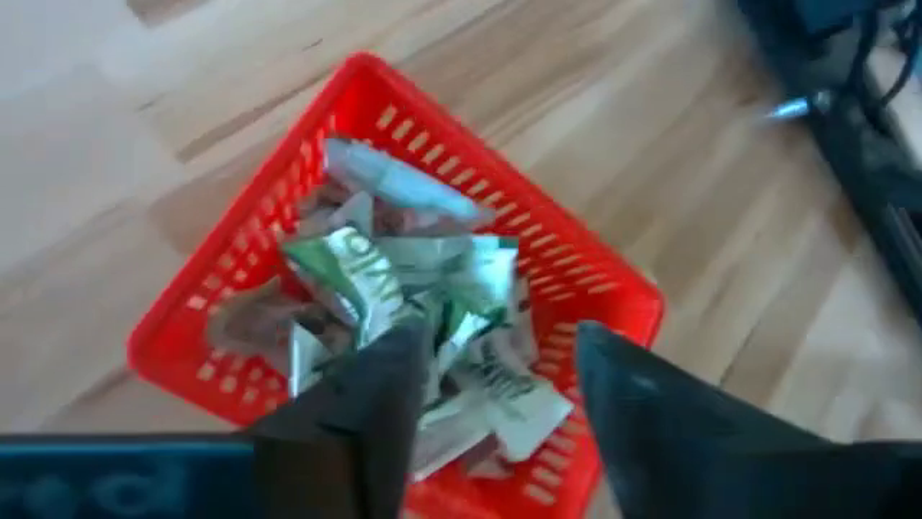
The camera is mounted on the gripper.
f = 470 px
whats the distance to the red basket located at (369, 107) from the gripper fingers
(1) 0.102 meters
(2) 0.189 meters

(1)

